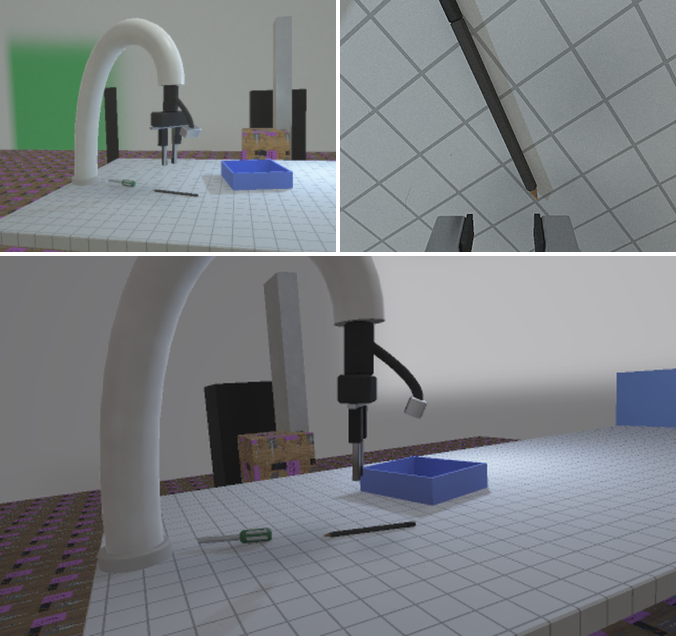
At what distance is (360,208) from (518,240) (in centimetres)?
11.7

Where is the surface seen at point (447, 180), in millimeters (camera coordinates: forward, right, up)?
(198, -41, -37)

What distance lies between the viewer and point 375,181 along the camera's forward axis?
0.199 metres

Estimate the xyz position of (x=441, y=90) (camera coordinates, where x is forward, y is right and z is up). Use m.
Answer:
(0.170, -0.039, 0.021)

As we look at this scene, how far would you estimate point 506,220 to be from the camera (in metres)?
0.213

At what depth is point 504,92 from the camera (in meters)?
0.171

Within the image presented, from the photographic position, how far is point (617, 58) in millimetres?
162

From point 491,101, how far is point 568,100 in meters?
0.046

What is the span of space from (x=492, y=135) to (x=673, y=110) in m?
0.111

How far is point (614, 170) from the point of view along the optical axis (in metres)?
0.194

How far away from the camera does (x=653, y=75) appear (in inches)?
6.51

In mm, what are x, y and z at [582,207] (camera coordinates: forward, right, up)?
(207, 53, -58)

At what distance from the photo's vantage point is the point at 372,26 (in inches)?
6.12

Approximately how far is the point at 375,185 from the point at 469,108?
0.290 feet

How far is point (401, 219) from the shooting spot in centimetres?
21.3

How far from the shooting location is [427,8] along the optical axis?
0.497ft

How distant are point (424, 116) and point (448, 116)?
1.5 centimetres
